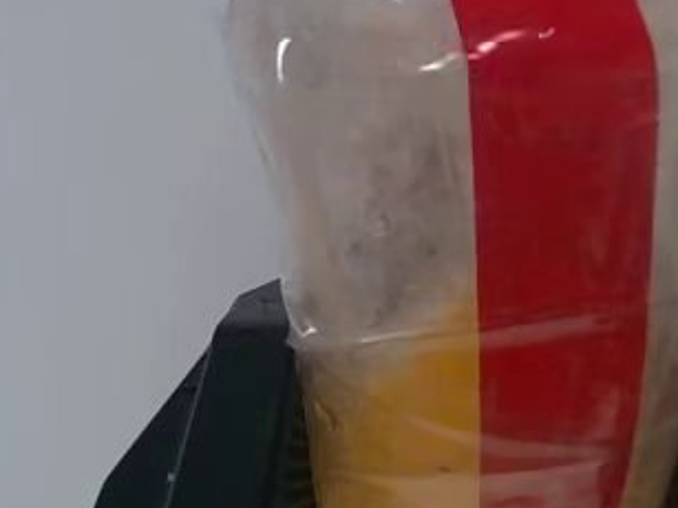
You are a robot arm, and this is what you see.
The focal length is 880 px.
I want to know how far point 595,475 is from the camera. [m] Reply in plain English.
Answer: It's 0.069 meters away.
Please compute the straight-line distance between point 464,407 and point 394,427. [m] Reply in plain English.
Answer: I'd say 0.006 meters.
how far away is point 449,438 from the camera in this shot
[m] Reply in plain English.
Answer: Roughly 0.067 meters from the viewpoint.
At what distance from the camera does point 308,392 appear? [m] Reply in plain English.
Answer: Looks like 0.071 meters.
